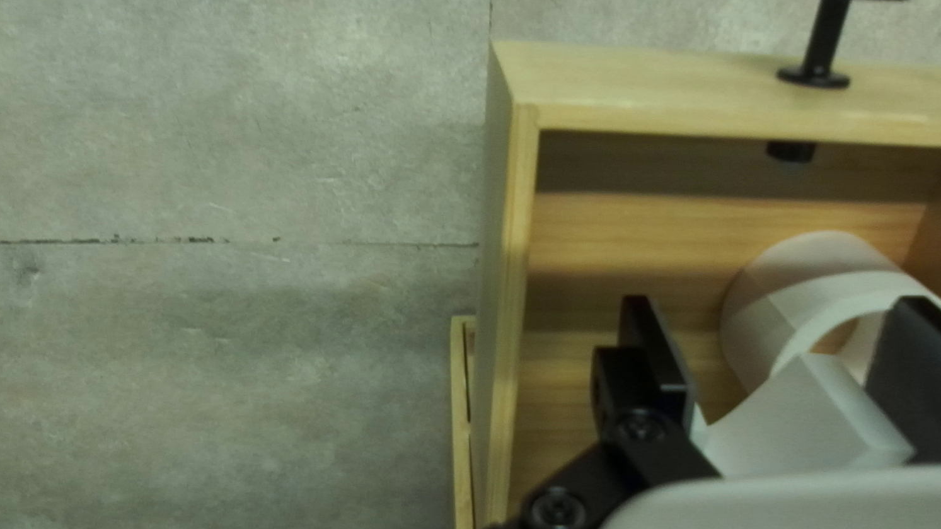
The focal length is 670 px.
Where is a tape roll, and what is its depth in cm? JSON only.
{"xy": [822, 282], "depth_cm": 20.2}
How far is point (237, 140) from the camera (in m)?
0.280
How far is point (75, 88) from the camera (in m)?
0.264
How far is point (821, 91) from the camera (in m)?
0.158
